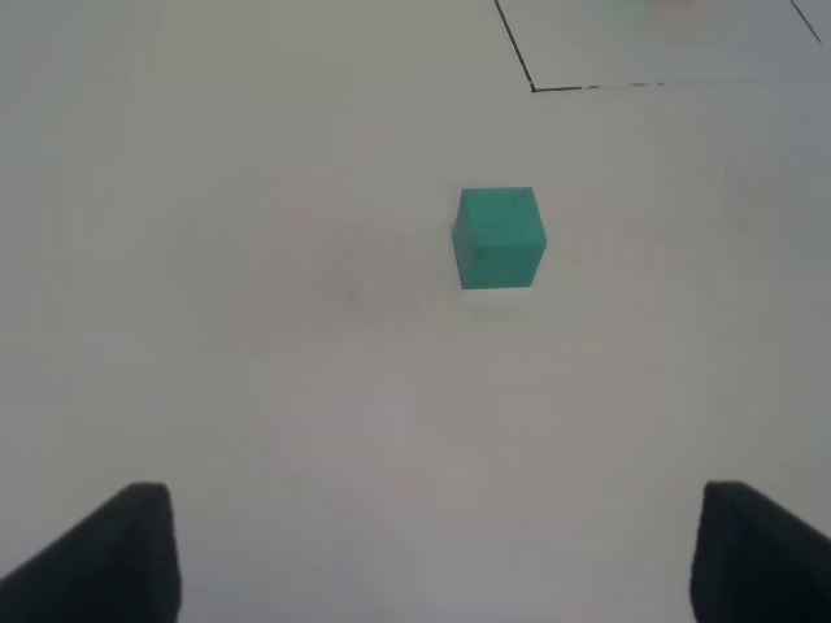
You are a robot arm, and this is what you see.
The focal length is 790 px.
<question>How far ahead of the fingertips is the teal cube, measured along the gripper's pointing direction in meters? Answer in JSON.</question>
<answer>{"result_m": 0.280}</answer>
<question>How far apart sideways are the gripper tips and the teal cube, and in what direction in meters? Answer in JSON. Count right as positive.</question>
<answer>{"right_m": 0.038}</answer>
